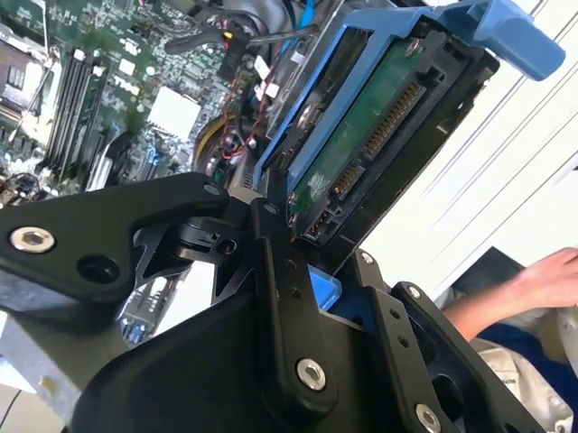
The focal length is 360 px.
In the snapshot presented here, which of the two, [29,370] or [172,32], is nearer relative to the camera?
[29,370]

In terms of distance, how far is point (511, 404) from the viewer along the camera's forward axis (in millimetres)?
87

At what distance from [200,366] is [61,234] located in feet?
0.122

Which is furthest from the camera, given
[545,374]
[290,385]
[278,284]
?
[545,374]

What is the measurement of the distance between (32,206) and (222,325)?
46mm

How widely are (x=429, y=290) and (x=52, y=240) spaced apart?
0.581 m

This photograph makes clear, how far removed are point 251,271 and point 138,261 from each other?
1.19 inches

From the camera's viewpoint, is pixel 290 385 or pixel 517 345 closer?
pixel 290 385

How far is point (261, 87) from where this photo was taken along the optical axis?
1.080ft

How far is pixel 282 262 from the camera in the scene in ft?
0.304

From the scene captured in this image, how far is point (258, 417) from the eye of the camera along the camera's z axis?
0.062m

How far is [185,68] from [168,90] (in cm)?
3.0

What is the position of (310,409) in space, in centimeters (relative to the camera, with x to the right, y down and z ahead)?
(0.4, 3.3, 6.1)

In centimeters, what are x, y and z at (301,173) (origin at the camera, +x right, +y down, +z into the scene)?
(0.6, -1.7, 14.5)

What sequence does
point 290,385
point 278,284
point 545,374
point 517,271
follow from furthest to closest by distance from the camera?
point 545,374
point 517,271
point 278,284
point 290,385

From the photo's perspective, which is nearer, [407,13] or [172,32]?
[407,13]

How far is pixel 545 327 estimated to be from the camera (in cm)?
99.1

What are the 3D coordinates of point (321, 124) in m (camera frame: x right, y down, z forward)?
(0.014, -0.038, 0.149)

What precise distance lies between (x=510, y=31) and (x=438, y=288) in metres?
0.542

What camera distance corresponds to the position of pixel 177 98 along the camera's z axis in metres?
0.379

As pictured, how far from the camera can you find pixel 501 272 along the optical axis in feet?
2.478

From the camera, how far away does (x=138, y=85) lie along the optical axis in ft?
1.233

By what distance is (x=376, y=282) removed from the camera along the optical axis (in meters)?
0.117
